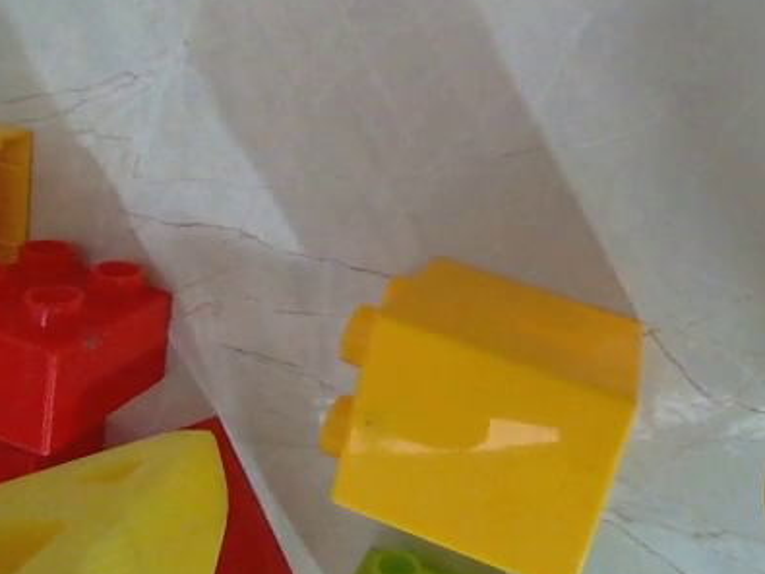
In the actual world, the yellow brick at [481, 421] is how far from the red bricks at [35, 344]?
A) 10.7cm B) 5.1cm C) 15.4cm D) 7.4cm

D)

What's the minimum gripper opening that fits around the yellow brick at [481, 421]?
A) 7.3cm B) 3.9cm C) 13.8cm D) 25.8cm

B)

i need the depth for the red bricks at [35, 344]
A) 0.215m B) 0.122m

B)

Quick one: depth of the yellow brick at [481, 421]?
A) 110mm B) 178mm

A)

